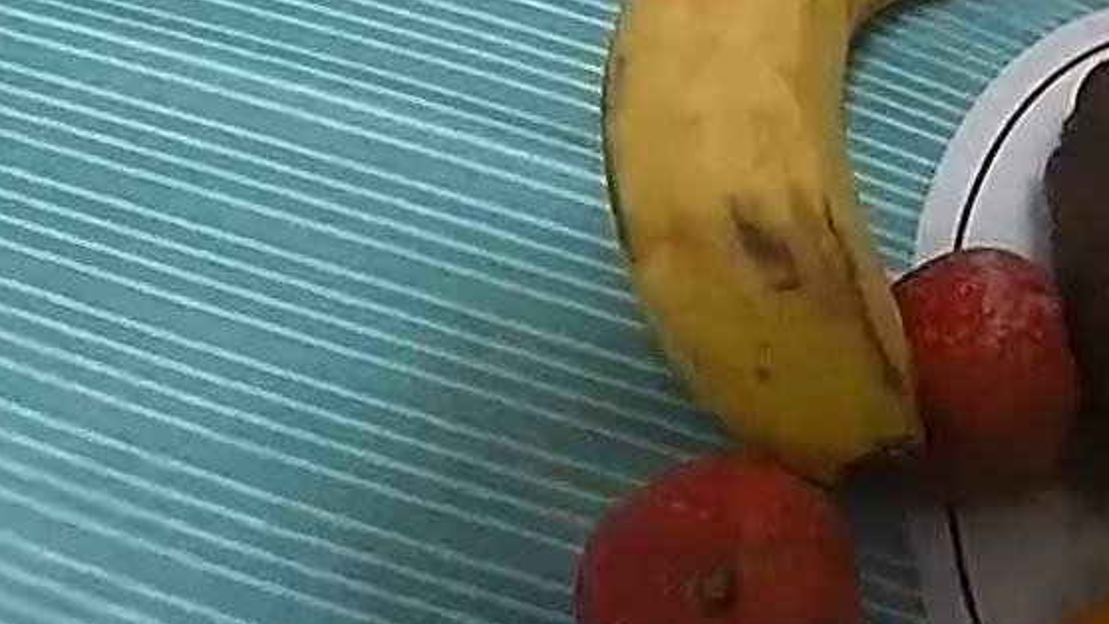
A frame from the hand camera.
With a dark bar growing down from the image's top, would the banana at pixel (736, 207) stay uncovered longer than the small dark red apple at pixel (990, 350)? Answer: no
Shifting my gaze from the small dark red apple at pixel (990, 350) to the banana at pixel (736, 207) in this shot, do my eyes move left or right? Answer: left
If a cover slid in from the right edge of the image, would the banana at pixel (736, 207) be hidden before or after the small dark red apple at pixel (990, 350)? Answer: after
